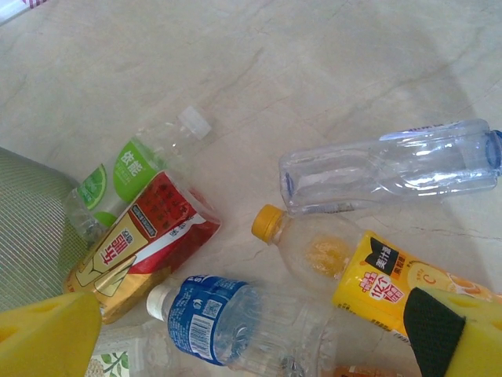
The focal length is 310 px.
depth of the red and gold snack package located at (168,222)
9.8 in

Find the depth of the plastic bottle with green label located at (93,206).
11.2 in

